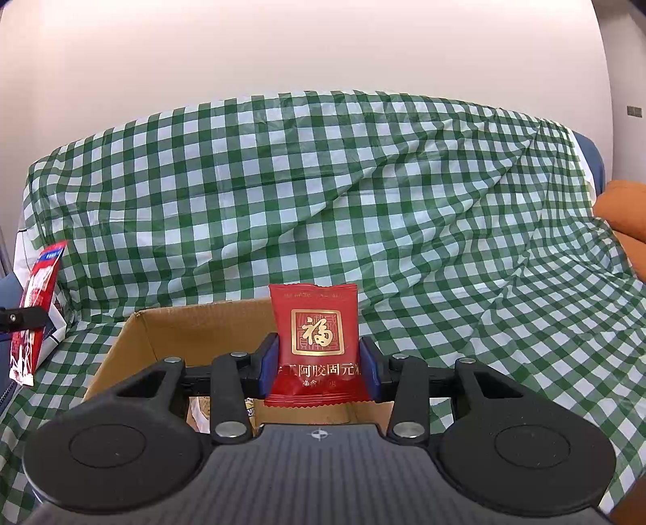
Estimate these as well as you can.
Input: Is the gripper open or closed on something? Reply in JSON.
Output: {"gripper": "closed"}
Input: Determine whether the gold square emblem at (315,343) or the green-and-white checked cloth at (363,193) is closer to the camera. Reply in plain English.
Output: The closer one is the gold square emblem.
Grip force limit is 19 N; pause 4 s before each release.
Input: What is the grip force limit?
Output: 19 N
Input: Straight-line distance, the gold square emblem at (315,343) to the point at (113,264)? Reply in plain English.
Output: roughly 0.605 m
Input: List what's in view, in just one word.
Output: Packets
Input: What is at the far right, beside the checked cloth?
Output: Orange cushions
